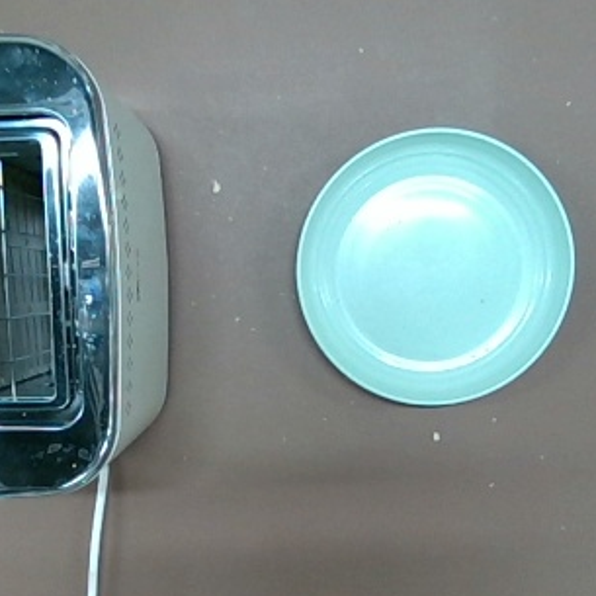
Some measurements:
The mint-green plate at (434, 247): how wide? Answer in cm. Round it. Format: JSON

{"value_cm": 20}

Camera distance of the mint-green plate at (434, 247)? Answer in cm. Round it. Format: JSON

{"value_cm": 56}

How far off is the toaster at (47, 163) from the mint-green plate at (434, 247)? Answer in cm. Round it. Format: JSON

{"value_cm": 29}

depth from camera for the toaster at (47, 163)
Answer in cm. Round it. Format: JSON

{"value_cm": 39}

